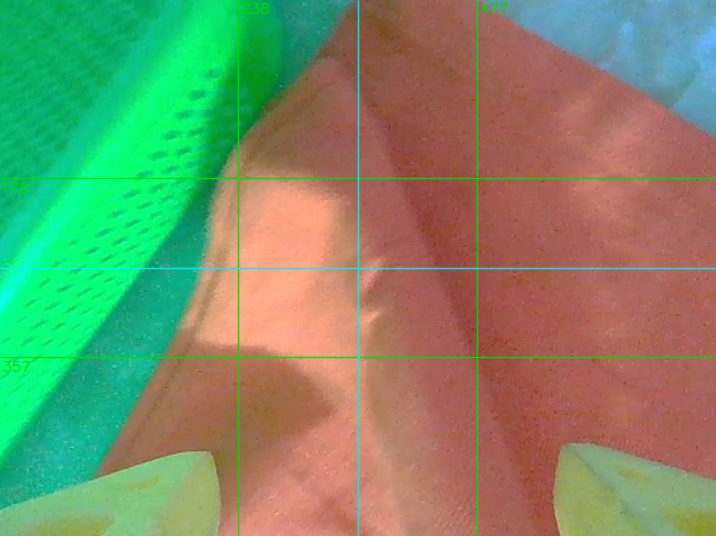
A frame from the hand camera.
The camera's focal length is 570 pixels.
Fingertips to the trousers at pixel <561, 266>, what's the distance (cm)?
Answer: 11.7 centimeters
